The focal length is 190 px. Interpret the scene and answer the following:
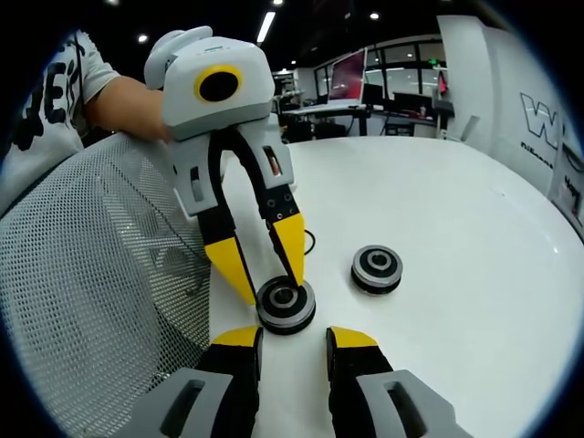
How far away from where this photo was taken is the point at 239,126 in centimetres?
12.3

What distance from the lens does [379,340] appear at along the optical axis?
0.107 m

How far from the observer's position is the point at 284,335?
0.122 meters

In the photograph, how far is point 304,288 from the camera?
13.3 centimetres

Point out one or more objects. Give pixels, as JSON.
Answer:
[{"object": "ring", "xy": [275, 327]}]

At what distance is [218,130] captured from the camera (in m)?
0.124

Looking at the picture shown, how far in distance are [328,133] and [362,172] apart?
1.515 metres

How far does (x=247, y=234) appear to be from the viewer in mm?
215

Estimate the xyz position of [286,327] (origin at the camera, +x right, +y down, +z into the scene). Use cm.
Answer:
(-0.5, 6.3, 11.7)

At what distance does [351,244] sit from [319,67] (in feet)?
14.793

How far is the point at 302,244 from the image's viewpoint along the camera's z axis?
0.421 feet

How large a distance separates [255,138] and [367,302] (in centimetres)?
14.8

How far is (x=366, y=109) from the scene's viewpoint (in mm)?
522

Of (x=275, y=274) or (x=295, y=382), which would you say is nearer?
(x=295, y=382)

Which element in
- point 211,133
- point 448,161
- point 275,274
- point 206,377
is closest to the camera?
point 206,377

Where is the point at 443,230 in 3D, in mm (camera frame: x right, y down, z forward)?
(173, -1, 177)

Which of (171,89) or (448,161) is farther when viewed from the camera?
(448,161)

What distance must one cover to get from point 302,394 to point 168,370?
0.105m
